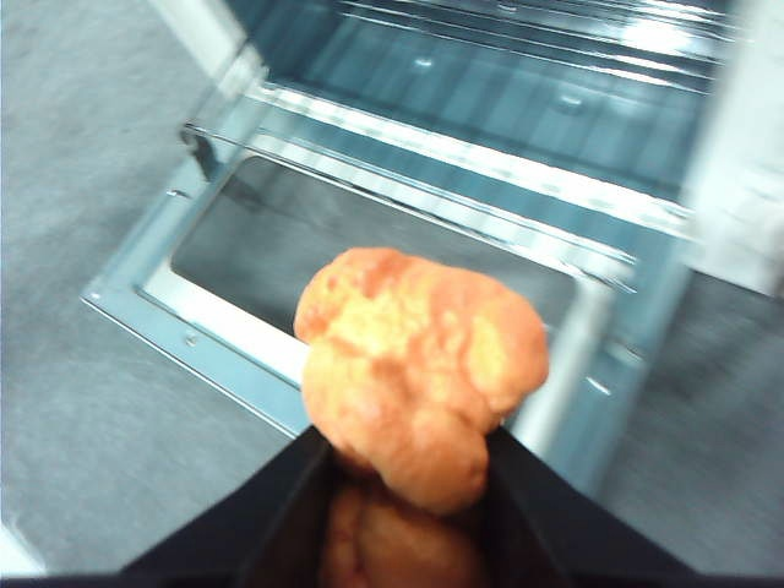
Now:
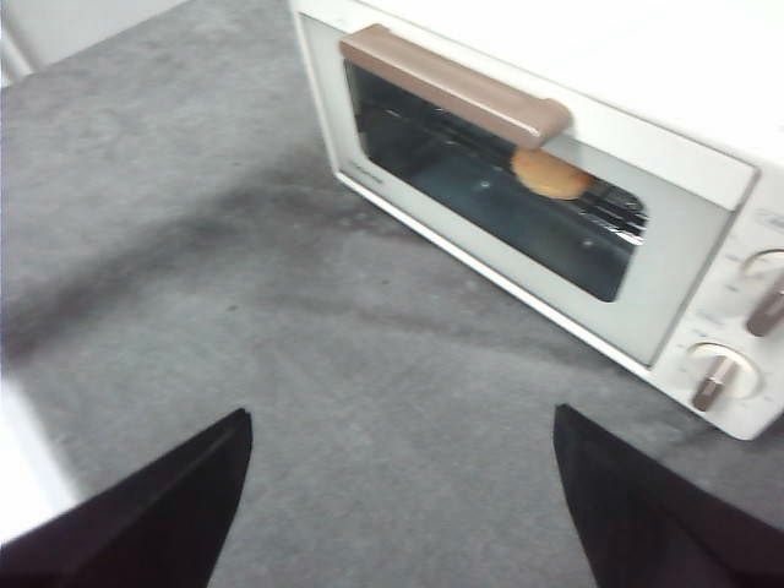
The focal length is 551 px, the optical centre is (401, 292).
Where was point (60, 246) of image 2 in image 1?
out of view
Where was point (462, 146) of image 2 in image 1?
[384, 22]
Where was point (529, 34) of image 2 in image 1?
out of view
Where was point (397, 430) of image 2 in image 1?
hidden
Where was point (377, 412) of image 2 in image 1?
hidden
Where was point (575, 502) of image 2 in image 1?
on the gripper
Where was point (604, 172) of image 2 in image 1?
out of view
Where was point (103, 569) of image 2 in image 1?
on the gripper
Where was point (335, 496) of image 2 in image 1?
hidden
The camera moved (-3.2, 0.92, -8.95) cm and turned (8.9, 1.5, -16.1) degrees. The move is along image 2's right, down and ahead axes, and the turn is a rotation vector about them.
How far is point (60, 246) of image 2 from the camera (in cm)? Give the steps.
In image 1: out of view, so can't triangulate
Depth by eye: about 50.2 cm
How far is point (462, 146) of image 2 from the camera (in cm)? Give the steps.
In image 1: (384, 22)
Lens distortion: small
Corrected for the turn = (384, 22) rotated by (-8.9, -1.5, 16.1) degrees = (431, 124)
Shift in x = 431 - 462 = -31 px
Pixels from centre = 431 - 401 = 30 px
Depth = (focal length * move right - pixels from centre * move ahead) / shift = (551 * (-3.2) - 30 * (-8.95)) / (-31) = (-1763.2 - (-268.5)) / (-31) = -1494.7 / (-31) = 48.2 cm
